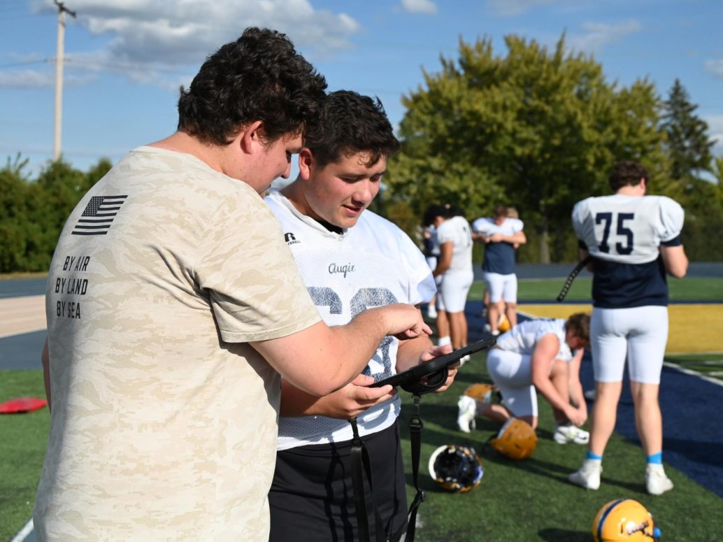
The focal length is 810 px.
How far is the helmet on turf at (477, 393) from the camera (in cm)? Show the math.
Edges: (463, 391), (494, 391)
True span across the view ≈ 28.2 cm
Span in pixels = 494 - 463 = 31 px
Depth = focal length * true span / span in pixels = 810 * 28.2 / 31 = 736.8 cm
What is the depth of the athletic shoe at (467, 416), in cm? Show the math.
Edges: (467, 395), (466, 433)
True span across the view ≈ 33.2 cm
Span in pixels = sqrt((467 - 466)^2 + (433 - 395)^2) = 38 px
Depth = focal length * true span / span in pixels = 810 * 33.2 / 38 = 707.7 cm
